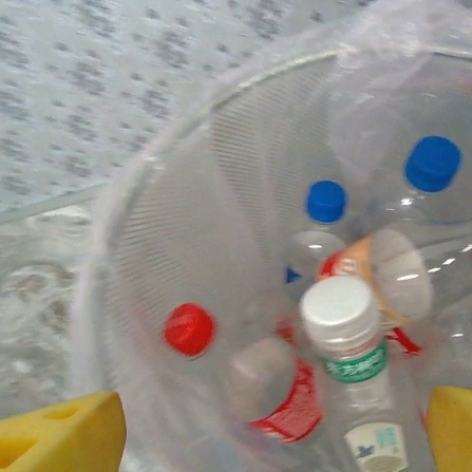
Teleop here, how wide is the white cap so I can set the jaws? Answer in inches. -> Roughly 1.5 inches
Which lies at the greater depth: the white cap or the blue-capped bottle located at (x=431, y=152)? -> The blue-capped bottle
